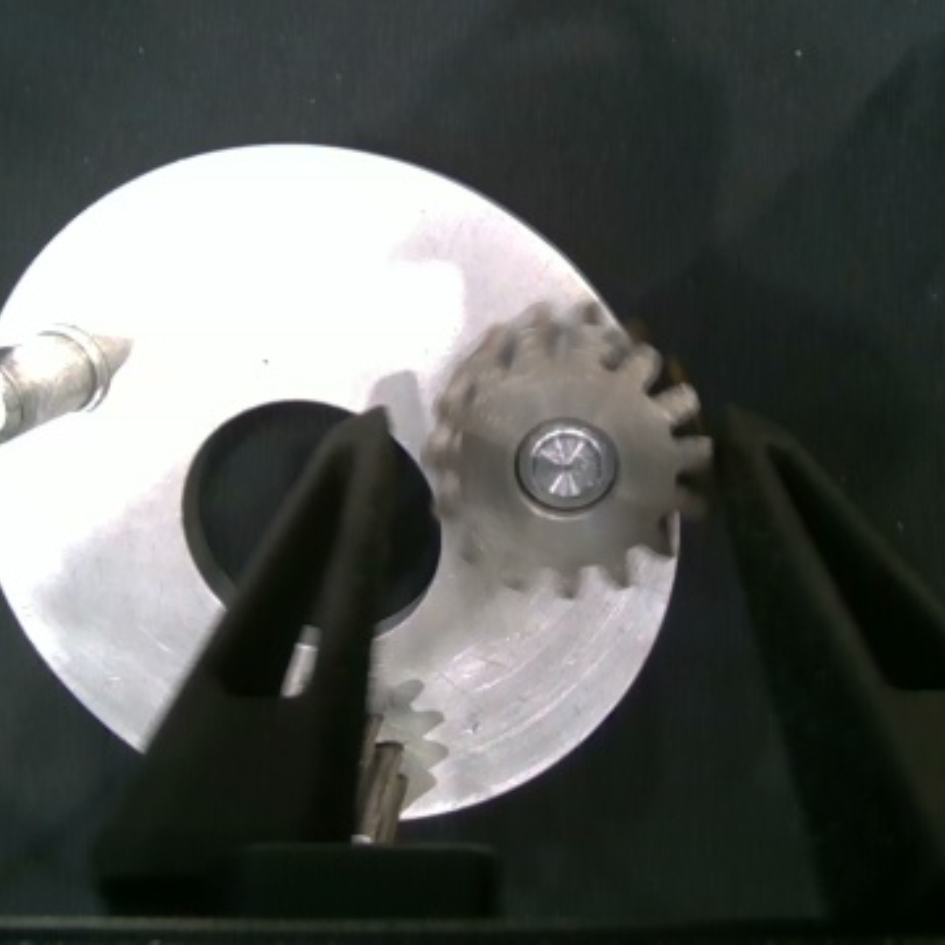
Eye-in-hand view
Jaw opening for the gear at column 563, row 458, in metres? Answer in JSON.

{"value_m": 0.04}

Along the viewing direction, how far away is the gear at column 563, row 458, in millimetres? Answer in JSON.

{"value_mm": 114}

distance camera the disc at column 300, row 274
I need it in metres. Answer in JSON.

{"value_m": 0.15}

